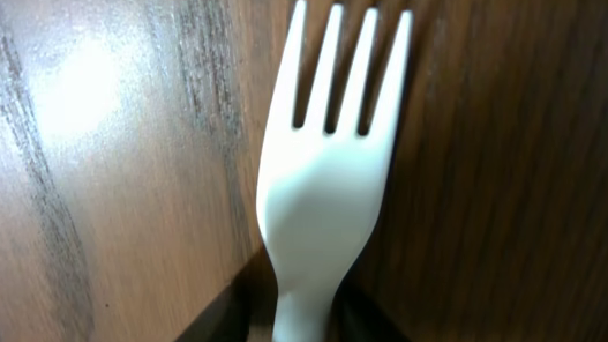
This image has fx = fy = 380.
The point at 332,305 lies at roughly 90 mm from the camera.
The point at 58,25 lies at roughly 68 mm from the camera.
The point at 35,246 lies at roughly 87 mm from the camera.
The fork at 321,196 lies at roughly 75 mm from the camera.
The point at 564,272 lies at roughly 92 mm from the camera.
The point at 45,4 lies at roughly 66 mm from the camera.
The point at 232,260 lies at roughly 89 mm from the camera.
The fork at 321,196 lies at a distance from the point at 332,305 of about 31 mm.
